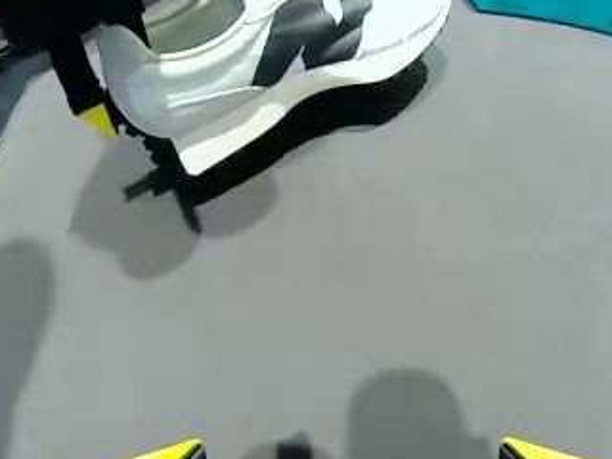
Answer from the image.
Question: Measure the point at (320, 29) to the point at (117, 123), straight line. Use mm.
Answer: Roughly 148 millimeters

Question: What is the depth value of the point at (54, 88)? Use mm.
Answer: Roughly 428 millimeters

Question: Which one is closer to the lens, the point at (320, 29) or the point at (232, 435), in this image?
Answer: The point at (232, 435)

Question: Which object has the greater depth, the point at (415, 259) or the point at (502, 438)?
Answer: The point at (415, 259)

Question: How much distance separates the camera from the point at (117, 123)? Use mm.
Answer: Roughly 252 millimeters

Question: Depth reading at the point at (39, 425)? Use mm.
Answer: Roughly 225 millimeters

